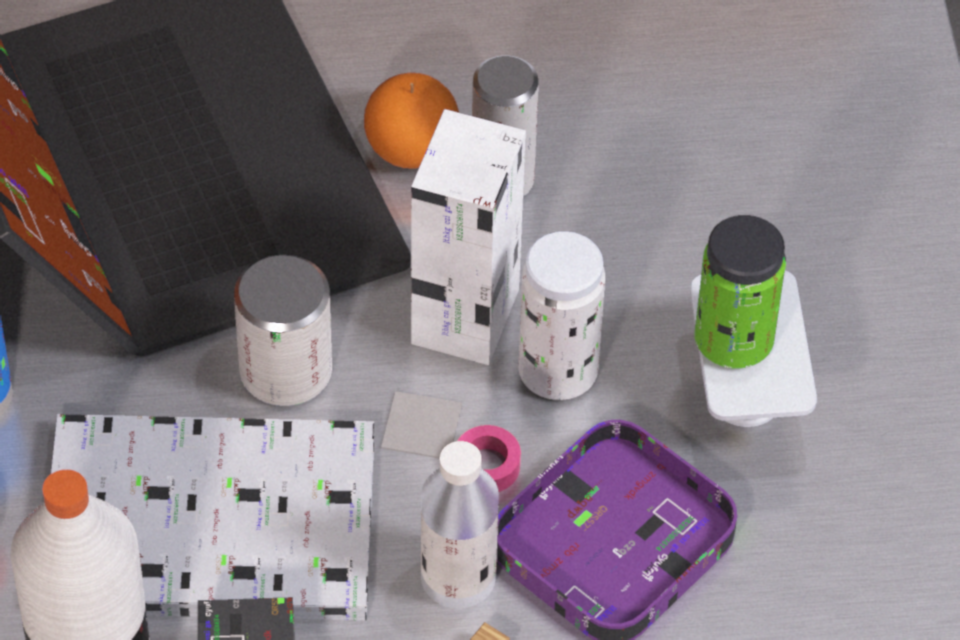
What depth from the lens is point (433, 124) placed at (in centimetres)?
283.1

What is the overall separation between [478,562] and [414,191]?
11.22 inches

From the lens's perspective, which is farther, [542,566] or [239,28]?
[239,28]

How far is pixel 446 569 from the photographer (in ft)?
8.50

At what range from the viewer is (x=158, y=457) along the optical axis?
2.69 m

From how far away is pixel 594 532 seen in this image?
2.67m

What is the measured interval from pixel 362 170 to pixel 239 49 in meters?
0.17

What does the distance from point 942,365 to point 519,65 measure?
0.42 m

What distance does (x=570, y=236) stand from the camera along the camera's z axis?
8.717ft

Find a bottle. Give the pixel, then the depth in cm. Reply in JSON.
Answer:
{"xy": [459, 529], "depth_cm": 254.2}

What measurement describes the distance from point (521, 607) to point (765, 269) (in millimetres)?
321

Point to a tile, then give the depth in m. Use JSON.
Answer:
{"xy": [421, 424], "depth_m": 2.729}

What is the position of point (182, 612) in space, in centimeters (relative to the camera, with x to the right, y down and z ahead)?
(-22.6, 22.2, 262.1)

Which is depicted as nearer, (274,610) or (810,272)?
(274,610)

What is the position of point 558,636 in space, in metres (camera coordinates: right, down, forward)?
(0.060, 0.241, 2.620)

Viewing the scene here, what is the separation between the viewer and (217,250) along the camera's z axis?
281.3 centimetres

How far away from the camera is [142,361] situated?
2763mm

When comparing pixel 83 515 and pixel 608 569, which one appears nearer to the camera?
pixel 83 515

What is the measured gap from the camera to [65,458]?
268.5 centimetres
